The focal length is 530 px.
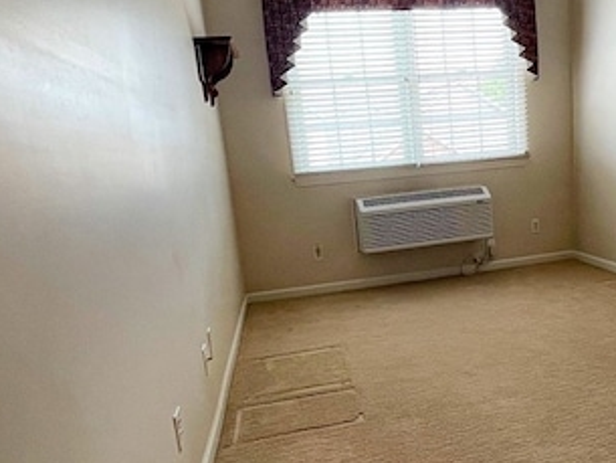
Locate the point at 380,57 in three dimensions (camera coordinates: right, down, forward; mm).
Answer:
(565, -1259, 3915)

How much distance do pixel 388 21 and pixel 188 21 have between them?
1.53 metres

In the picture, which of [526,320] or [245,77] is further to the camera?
[245,77]

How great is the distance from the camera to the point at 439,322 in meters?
3.15

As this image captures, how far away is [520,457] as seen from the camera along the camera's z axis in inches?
66.0

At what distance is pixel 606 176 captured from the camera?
3.69 m

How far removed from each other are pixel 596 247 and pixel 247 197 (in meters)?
2.74

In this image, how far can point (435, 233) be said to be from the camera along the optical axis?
393 cm

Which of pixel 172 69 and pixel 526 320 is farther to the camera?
pixel 526 320

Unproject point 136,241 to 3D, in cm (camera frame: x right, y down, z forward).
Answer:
(-42, 3, 148)

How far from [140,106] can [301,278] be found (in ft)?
8.30

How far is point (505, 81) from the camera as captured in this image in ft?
13.1

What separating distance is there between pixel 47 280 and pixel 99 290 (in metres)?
0.22

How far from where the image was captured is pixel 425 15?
153 inches

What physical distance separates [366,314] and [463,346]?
0.89 meters

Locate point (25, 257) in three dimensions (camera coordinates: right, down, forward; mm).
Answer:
(-403, 43, 893)

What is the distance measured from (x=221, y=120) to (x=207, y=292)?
1791 millimetres

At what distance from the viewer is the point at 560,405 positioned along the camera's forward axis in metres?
1.96

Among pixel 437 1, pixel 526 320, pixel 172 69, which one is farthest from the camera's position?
pixel 437 1

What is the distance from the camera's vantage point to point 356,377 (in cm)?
253

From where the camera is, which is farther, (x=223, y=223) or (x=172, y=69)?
(x=223, y=223)

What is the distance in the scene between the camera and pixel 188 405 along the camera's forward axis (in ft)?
5.87

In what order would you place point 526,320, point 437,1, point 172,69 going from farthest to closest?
point 437,1 > point 526,320 > point 172,69
